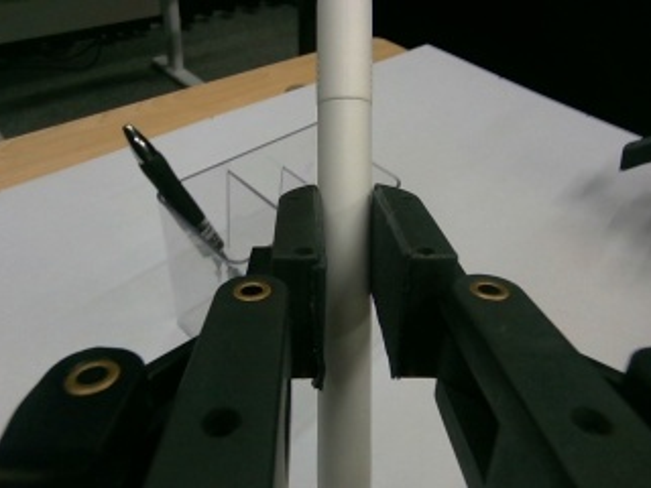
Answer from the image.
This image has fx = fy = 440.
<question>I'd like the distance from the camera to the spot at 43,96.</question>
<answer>roughly 1631mm</answer>
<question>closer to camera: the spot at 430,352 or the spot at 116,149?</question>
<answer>the spot at 430,352</answer>
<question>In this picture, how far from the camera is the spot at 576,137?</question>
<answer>roughly 530mm</answer>
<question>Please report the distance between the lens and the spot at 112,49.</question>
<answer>roughly 1996mm</answer>
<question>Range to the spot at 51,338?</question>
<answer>roughly 253mm</answer>
